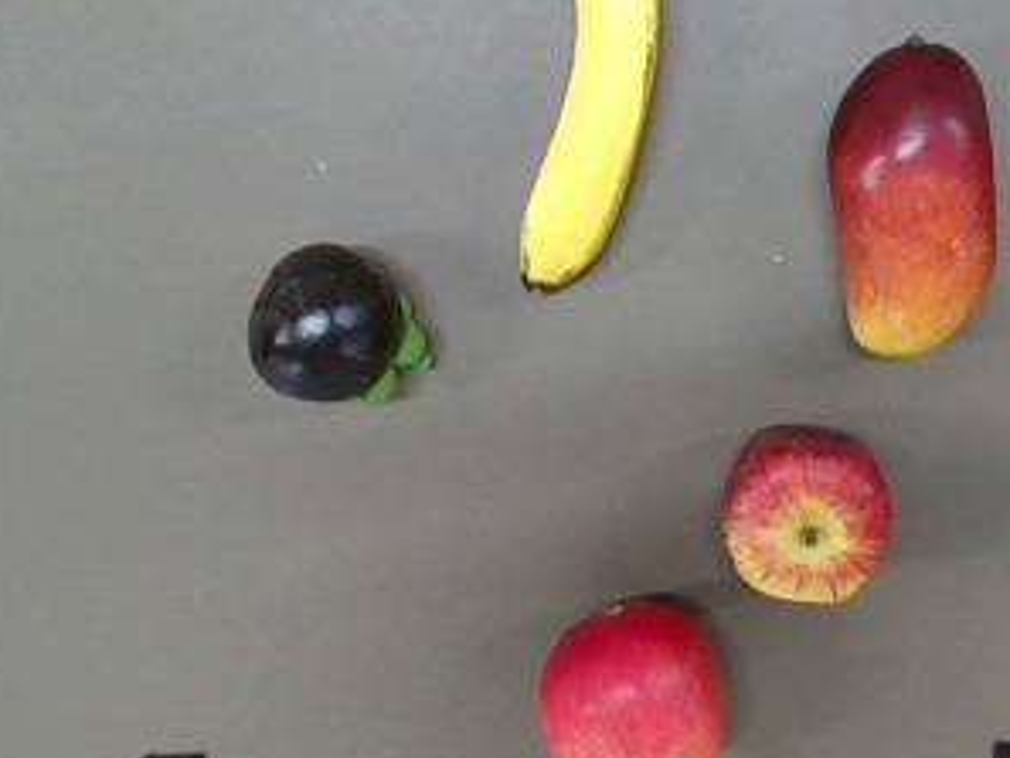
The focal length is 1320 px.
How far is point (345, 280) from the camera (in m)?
0.511
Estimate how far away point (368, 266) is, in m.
0.528
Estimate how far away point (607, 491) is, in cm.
56.7
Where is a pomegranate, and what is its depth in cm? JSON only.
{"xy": [634, 695], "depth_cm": 51.3}
